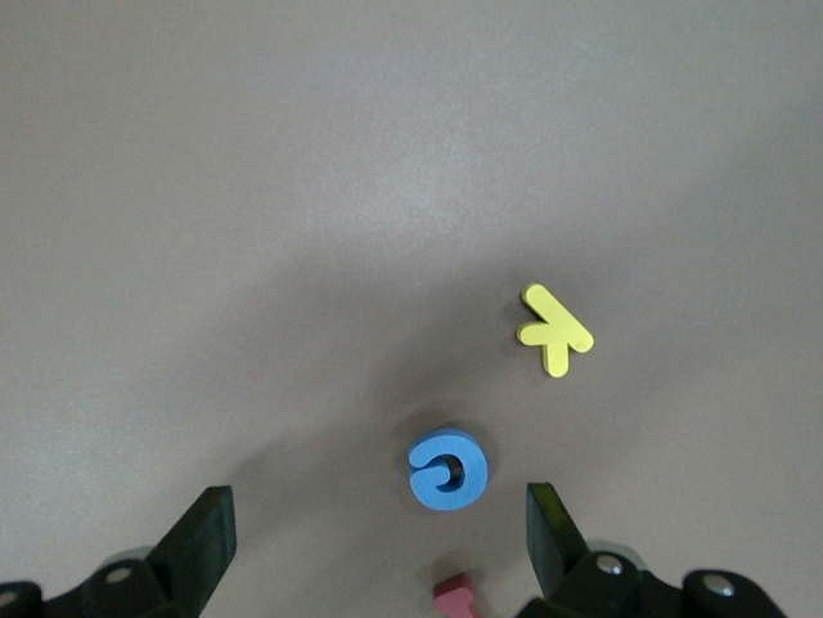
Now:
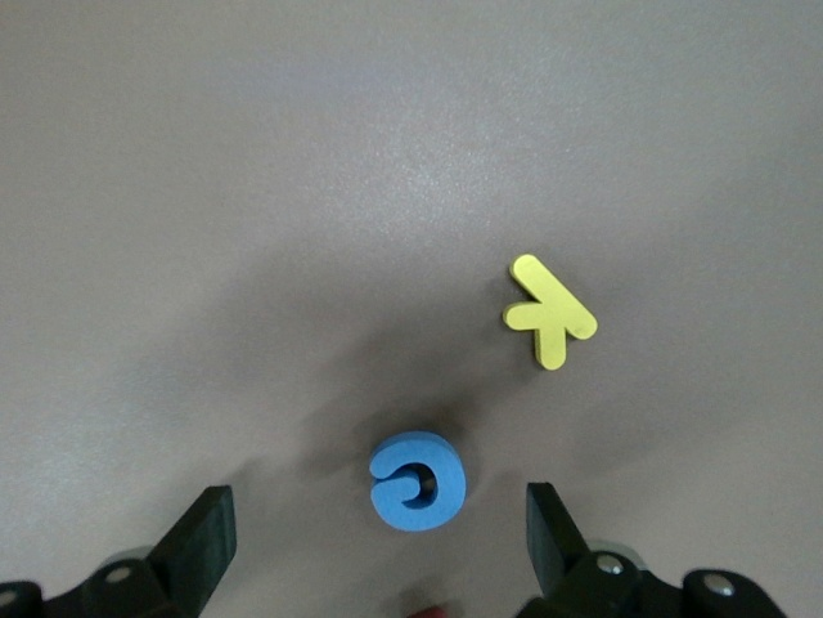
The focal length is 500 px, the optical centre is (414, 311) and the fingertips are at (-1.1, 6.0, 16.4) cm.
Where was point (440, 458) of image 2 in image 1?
[467, 450]
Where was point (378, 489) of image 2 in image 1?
[416, 476]
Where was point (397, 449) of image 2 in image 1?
[431, 444]
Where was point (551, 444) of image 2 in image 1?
[556, 439]
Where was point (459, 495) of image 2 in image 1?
[482, 480]
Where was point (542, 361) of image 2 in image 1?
[549, 370]
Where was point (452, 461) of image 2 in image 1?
[476, 453]
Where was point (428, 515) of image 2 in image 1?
[457, 497]
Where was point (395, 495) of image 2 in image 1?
[429, 480]
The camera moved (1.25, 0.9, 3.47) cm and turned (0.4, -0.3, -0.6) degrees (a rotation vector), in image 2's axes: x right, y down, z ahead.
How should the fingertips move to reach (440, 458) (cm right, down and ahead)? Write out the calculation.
Same point in image 1: (467, 450)
Lens distortion: small
With the camera's turn undone = (467, 450) rotated by (-0.4, 0.3, 0.6) degrees = (468, 454)
Disparity in x = 468 - 440 = 28 px
Pixels from centre = 468 - 414 = 54 px
Depth = (focal length · move right - pixels from centre · move ahead) / disparity = (500 · 1.25 - 54 · 3.47) / 28 = (625 - 187.38) / 28 = 437.62 / 28 = 15.6 cm
Right of the camera = (x - centre x) · depth / focal length = (440 - 414) · 15.6 / 500 = 0.8 cm
Down from the camera = (y - centre y) · depth / focal length = (458 - 311) · 15.6 / 500 = 4.6 cm
From the fingertips = (right, down, depth) - fingertips = (0.8, 4.6, 15.6) - (-1.1, 6.0, 16.4) = (1.9, -1.4, -0.8) cm
Is that point where the fingertips would close? maybe
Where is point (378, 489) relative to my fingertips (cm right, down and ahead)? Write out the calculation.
Same point in image 1: (416, 476)
Lens distortion: small
With the camera's turn undone = (416, 476) rotated by (-0.4, 0.3, 0.6) degrees = (417, 480)
Disparity in x = 417 - 378 = 39 px
Pixels from centre = 417 - 414 = 3 px
Depth = (focal length · move right - pixels from centre · move ahead) / disparity = (500 · 1.25 - 3 · 3.47) / 39 = (625 - 10.41) / 39 = 614.59 / 39 = 15.8 cm
Right of the camera = (x - centre x) · depth / focal length = (378 - 414) · 15.8 / 500 = -1.1 cm
Down from the camera = (y - centre y) · depth / focal length = (489 - 311) · 15.8 / 500 = 5.6 cm
From the fingertips = (right, down, depth) - fingertips = (-1.1, 5.6, 15.8) - (-1.1, 6.0, 16.4) = (0.0, -0.4, -0.6) cm
Is that point where the fingertips would close? yes
